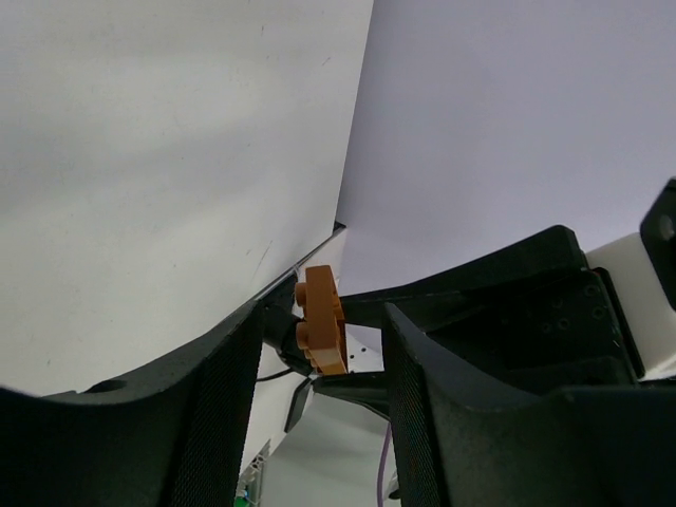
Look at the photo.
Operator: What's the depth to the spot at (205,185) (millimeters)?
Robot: around 450 millimeters
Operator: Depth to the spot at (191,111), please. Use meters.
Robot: around 0.393 meters
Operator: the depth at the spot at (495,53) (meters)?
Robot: around 0.596 meters
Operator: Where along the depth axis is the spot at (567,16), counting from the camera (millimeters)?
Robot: around 538 millimeters
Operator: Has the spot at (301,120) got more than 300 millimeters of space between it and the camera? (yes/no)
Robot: yes
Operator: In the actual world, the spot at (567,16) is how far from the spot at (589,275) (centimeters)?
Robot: around 52.6 centimeters
